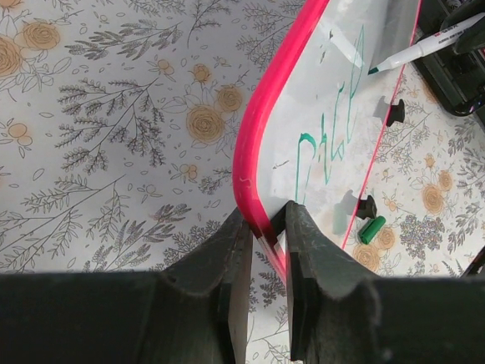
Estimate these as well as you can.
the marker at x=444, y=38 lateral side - Right.
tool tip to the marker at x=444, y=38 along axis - 12.4 cm.
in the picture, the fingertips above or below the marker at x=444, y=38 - Below.
